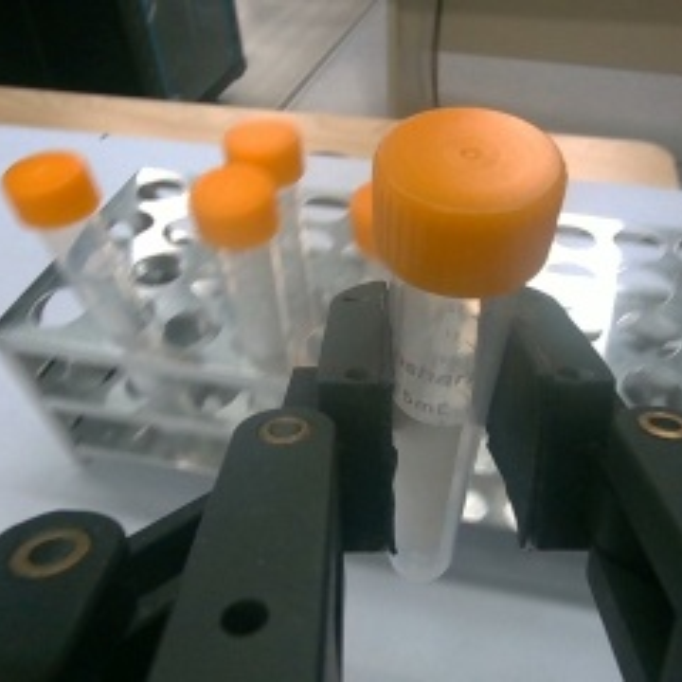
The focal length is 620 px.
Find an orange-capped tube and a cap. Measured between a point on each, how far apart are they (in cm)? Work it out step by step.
Orange-capped tube: pixel (234, 191), depth ≈ 14.5 cm
Cap: pixel (49, 188), depth ≈ 15.1 cm
Gap across the image ≈ 4.7 cm
Depth gap = 15.1 − 14.5 = 0.6 cm
Straight-line distance = √(gap across the image² + depth gap²) = √(4.7² + 0.6²) = 4.7 cm
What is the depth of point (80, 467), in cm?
24.4
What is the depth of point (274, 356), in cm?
18.4
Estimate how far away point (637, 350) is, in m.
0.18
